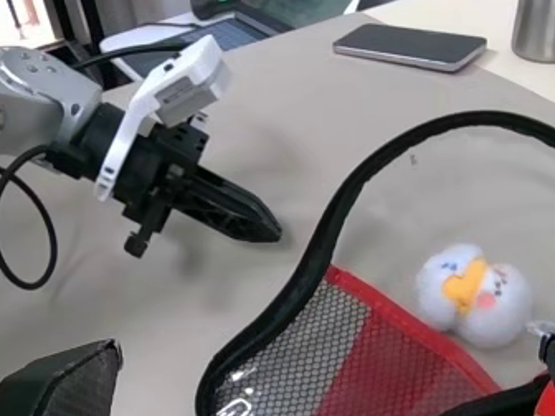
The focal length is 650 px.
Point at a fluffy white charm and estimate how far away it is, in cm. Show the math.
Pixel: (473, 297)
Endpoints: (423, 269), (524, 325)
Size in pixels = √((524 − 423)² + (325 − 269)²) = 115 px
True size ≈ 5.9 cm
Depth = focal length × true size ÷ size in pixels = 650 × 5.9 ÷ 115 = 33.3 cm
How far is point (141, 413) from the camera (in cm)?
33.6
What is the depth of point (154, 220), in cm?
39.7
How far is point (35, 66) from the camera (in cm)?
37.8
